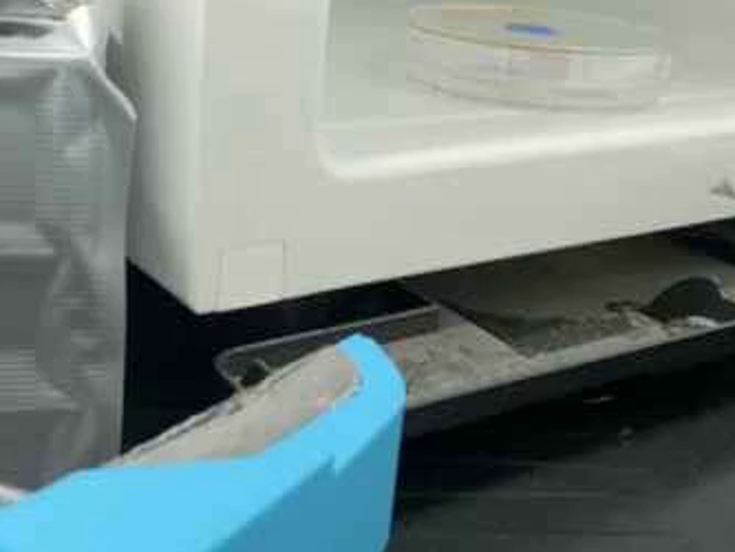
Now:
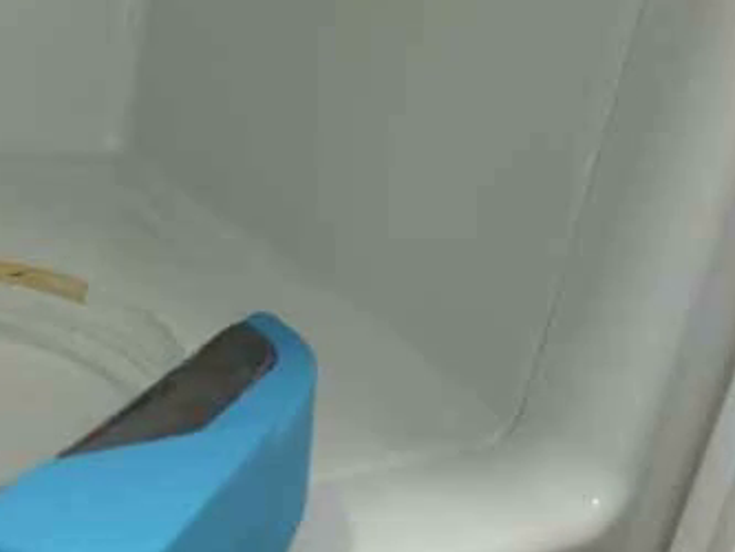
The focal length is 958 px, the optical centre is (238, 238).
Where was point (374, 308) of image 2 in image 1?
[711, 34]
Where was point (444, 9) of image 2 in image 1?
out of view
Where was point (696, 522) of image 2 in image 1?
out of view
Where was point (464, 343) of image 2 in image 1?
out of view
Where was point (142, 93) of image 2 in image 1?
out of view
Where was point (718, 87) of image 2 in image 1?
out of view
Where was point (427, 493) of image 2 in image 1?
out of view
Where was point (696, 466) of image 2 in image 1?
out of view
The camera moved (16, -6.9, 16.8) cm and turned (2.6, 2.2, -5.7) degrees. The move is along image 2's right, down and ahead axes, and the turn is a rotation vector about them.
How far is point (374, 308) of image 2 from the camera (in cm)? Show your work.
Same point in image 1: (711, 34)
Lens distortion: small
Without the rotation = (711, 34) rotated by (-2.6, -2.2, 5.7) degrees = (678, 127)
Parallax in x = 678 - 374 = 304 px
Pixels from centre = 678 - 238 = 440 px
Depth = (focal length × move right - pixels from centre × move ahead) / parallax = (958 × 16 - 440 × 16.8) / 304 = (15328 - 7392) / 304 = 7936 / 304 = 26.1 cm
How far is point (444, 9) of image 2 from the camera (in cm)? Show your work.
Same point in image 1: out of view, so can't triangulate
Estimated depth ≈ 24.3 cm
